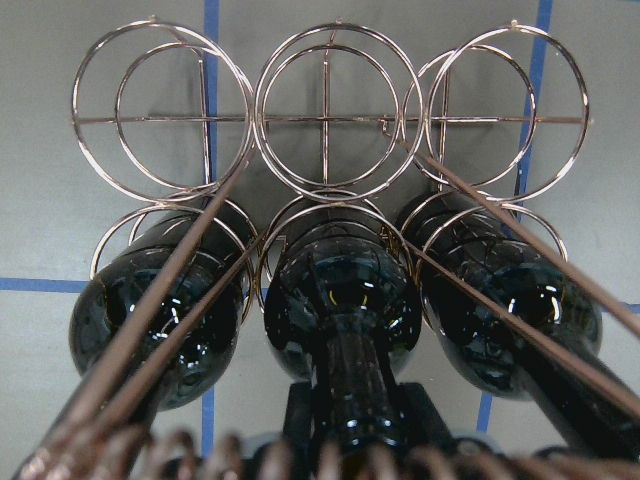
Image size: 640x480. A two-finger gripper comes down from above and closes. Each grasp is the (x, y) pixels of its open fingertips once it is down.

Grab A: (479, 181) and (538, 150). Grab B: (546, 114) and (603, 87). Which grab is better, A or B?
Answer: B

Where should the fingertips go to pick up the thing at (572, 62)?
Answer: [[541, 177], [591, 57]]

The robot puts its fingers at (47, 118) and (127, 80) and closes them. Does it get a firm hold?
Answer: Yes

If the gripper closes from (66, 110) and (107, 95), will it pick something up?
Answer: Yes

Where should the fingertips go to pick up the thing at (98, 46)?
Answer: [[37, 130], [121, 102]]

